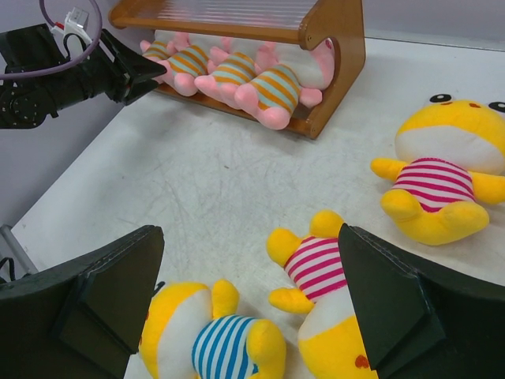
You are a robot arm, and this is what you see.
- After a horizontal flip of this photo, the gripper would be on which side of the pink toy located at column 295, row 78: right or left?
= right
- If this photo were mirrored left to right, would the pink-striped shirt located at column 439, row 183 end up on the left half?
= yes
